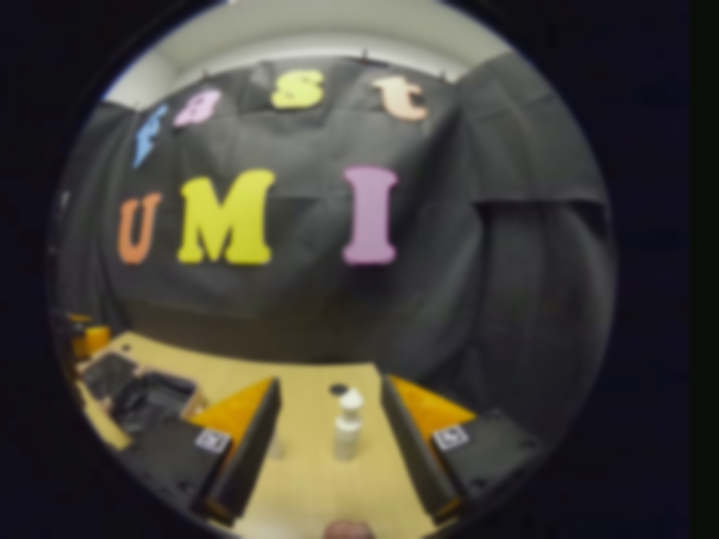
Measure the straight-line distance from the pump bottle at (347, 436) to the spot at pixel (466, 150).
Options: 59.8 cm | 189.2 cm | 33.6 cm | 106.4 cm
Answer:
106.4 cm
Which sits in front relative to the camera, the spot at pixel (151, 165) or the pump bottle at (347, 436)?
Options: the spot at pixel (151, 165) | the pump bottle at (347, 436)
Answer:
the pump bottle at (347, 436)
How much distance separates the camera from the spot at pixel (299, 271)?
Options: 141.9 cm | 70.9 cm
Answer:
70.9 cm
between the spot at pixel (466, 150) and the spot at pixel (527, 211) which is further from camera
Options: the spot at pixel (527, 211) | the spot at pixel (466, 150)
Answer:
the spot at pixel (466, 150)
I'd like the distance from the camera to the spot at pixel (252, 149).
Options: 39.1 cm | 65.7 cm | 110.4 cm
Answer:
65.7 cm
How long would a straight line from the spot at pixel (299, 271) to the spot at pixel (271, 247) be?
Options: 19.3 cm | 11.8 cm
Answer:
11.8 cm
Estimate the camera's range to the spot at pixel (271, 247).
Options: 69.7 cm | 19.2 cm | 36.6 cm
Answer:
69.7 cm
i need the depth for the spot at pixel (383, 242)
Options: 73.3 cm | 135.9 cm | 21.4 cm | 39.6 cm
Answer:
73.3 cm
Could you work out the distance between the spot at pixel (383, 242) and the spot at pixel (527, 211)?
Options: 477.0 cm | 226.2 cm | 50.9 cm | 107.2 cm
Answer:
50.9 cm
